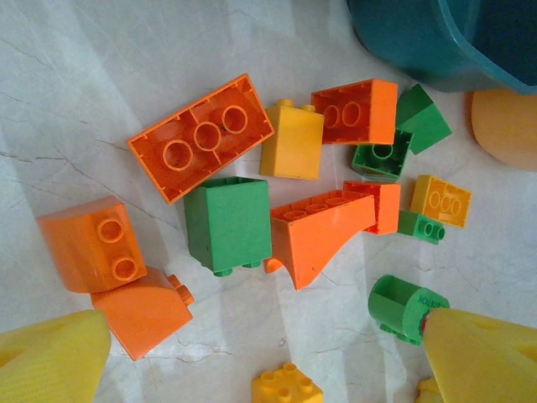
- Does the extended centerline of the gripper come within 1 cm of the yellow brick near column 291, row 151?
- No
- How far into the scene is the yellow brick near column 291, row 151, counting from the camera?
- I'd say 18.1 cm.
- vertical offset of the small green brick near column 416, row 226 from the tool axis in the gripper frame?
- The gripper should go 3.4 cm down.
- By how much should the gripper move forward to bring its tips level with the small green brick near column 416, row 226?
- The small green brick near column 416, row 226: 11.6 cm.
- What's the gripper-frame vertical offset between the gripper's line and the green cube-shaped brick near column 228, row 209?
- Roughly 0.5 cm up.
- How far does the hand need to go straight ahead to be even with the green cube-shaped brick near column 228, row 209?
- About 6.3 cm along the axis.
